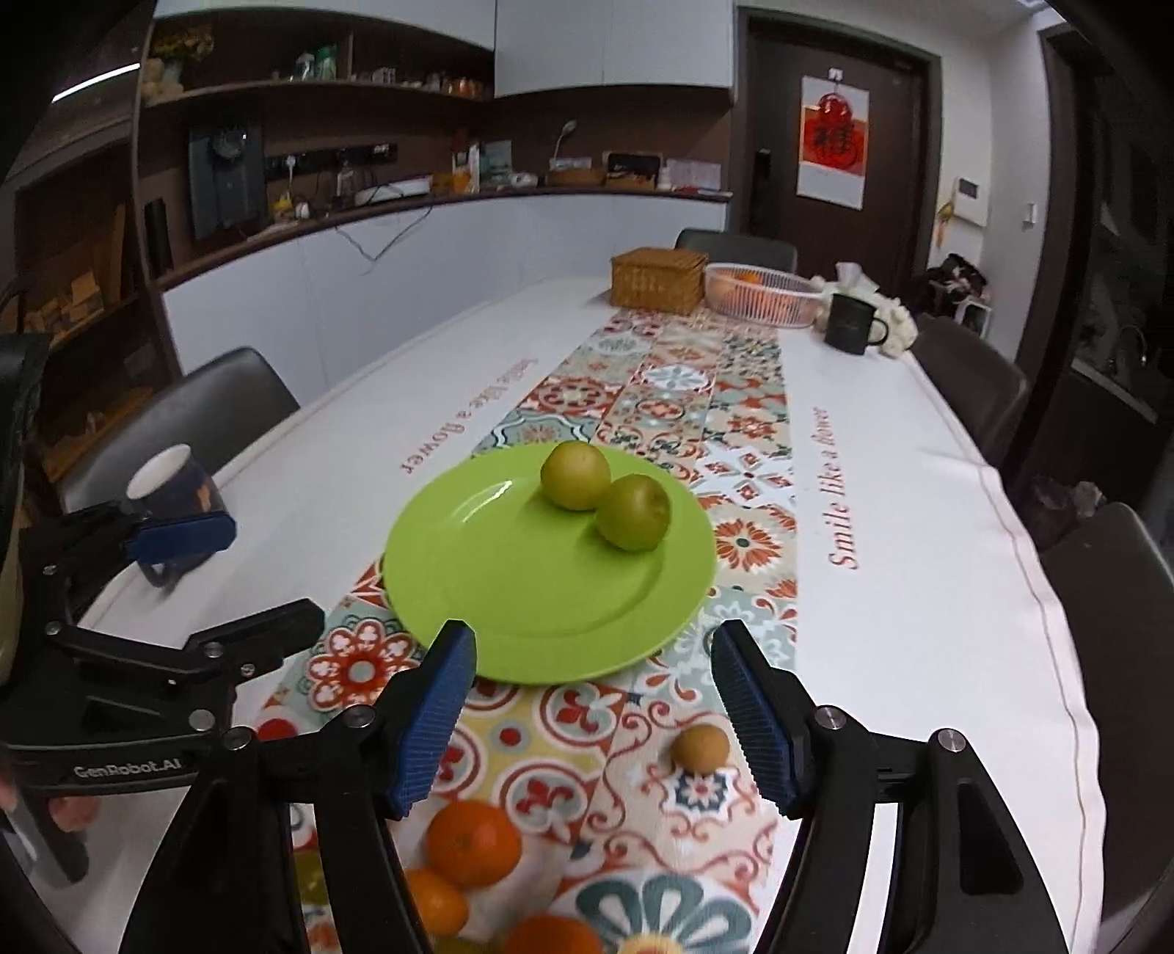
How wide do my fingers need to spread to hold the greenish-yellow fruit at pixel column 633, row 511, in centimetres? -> 4.7
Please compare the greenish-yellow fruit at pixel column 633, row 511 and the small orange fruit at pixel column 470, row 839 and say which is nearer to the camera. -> small orange fruit
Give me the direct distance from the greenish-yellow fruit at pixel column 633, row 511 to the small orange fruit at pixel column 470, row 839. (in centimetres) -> 21.2
